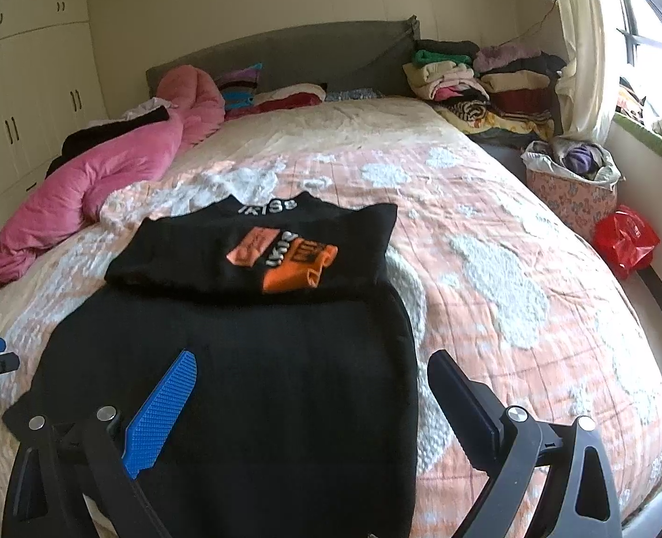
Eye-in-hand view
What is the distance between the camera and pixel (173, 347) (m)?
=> That's 0.227 m.
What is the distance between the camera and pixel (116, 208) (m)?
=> That's 0.559 m.
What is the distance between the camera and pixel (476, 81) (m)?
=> That's 1.190 m.
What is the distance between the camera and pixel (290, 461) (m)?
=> That's 0.159 m.
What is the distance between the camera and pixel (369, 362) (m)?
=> That's 0.208 m.
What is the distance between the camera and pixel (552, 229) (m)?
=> That's 0.348 m.
